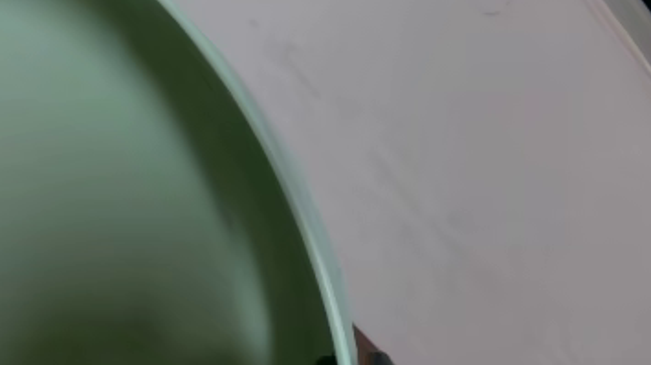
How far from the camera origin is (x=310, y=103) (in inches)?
20.01

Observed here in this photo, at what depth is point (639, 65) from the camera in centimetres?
44.1

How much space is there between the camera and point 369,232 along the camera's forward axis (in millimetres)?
548

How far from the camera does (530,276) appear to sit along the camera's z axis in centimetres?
52.9

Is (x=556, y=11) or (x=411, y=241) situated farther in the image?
(x=411, y=241)

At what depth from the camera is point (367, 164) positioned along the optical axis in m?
0.520

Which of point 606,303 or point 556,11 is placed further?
point 606,303

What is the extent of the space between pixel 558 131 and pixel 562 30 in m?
0.080

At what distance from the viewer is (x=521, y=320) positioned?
1.805ft

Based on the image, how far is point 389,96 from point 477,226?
0.459ft

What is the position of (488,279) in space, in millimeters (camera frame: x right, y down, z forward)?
(150, 89, 540)

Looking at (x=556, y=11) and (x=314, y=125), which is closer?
(x=556, y=11)

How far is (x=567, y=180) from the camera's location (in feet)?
1.598

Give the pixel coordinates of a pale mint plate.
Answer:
(37,224)

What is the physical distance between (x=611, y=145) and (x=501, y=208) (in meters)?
0.101

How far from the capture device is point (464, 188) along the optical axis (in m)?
0.508

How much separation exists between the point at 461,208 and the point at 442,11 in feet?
0.553

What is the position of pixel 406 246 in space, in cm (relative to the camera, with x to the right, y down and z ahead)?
(7.4, 5.9, 54.6)
